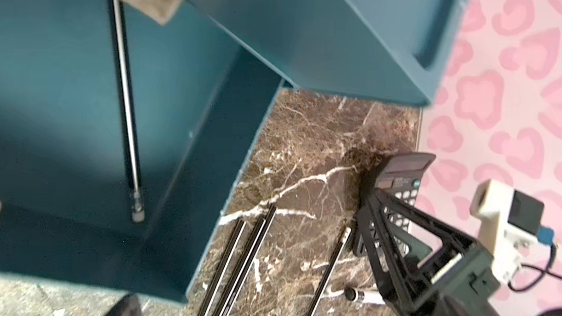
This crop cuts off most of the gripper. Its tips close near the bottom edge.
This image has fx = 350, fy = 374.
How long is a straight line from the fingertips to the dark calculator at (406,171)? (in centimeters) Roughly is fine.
42

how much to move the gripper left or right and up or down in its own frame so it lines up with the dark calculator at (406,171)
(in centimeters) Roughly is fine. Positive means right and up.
(16, -20)

